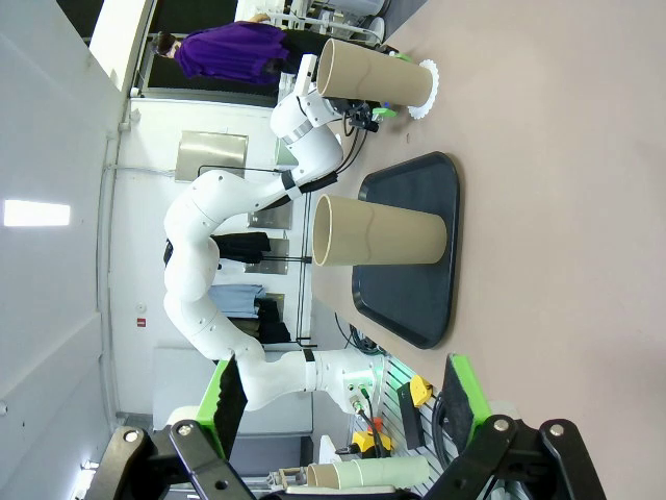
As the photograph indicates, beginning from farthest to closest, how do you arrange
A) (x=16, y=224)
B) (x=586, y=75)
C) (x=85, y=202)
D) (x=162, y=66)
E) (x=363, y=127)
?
(x=162, y=66) → (x=85, y=202) → (x=16, y=224) → (x=363, y=127) → (x=586, y=75)

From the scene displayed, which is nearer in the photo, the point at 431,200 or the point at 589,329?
the point at 589,329

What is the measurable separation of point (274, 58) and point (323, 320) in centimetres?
278.2

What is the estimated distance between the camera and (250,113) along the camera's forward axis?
4.07m

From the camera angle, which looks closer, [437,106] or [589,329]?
[589,329]

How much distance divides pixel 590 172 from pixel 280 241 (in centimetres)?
407.7

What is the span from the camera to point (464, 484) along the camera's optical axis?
0.07 meters

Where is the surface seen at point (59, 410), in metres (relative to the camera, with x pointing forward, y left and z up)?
(2.446, 2.408, -1.312)

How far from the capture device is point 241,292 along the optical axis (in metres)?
3.92

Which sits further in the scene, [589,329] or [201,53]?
[201,53]

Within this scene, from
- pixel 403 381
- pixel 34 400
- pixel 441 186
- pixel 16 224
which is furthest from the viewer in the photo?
pixel 34 400

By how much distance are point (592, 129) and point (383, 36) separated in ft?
9.82

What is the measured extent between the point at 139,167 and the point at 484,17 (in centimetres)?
425.9

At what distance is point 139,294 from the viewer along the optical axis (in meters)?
3.85

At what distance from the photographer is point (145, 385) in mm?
3879

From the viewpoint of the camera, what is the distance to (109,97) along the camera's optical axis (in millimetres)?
3221

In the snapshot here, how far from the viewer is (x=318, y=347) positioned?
419.8 centimetres

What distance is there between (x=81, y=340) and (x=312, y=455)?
320.0 cm

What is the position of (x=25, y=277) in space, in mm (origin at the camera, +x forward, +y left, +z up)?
(2016, 2210, -130)

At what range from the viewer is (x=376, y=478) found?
65.8 centimetres

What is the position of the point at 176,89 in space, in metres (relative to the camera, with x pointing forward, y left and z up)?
(3.993, 1.971, 2.069)

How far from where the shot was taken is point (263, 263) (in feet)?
13.90

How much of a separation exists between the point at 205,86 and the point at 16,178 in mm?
2827
